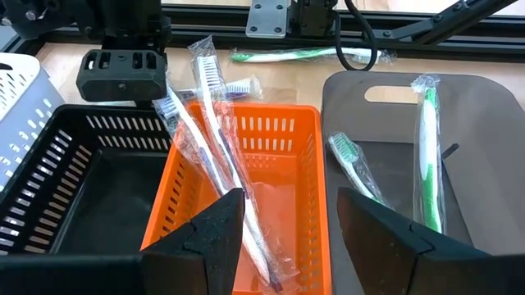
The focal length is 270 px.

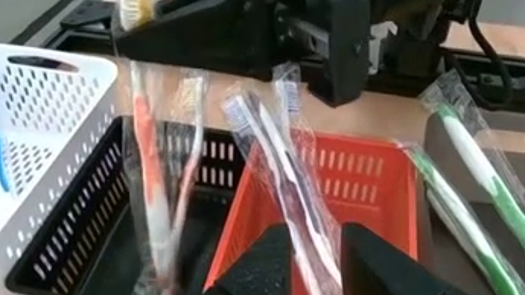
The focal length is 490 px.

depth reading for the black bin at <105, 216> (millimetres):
352
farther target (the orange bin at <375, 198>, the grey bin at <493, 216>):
orange bin
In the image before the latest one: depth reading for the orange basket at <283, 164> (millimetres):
252
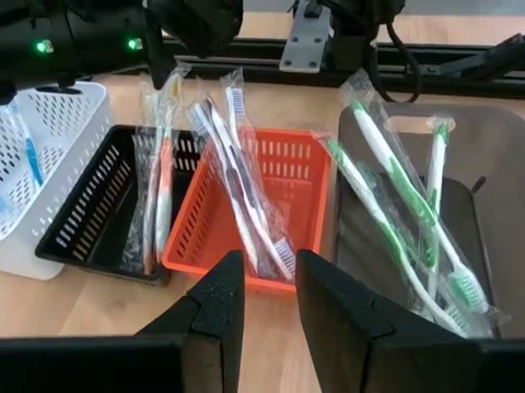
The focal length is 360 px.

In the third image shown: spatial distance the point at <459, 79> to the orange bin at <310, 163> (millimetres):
210
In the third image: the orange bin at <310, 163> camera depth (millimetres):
337
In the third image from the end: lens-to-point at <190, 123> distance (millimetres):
205
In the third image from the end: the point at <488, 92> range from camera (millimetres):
203
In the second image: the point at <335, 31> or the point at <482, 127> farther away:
point at <482, 127>
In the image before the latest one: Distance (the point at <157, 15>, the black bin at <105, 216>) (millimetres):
163
